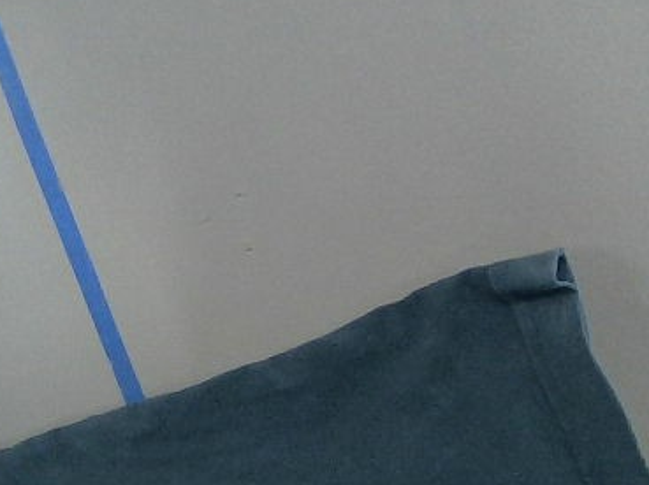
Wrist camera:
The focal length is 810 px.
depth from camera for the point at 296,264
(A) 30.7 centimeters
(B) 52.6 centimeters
A
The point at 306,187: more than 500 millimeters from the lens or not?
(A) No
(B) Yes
A
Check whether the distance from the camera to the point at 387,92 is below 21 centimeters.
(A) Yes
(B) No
B
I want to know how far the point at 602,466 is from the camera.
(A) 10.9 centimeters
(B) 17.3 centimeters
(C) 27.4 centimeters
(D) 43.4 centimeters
C
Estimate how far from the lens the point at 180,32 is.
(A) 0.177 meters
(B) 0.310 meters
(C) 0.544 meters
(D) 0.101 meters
B
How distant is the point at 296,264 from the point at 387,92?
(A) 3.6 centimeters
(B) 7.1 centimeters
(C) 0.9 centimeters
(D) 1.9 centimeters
B
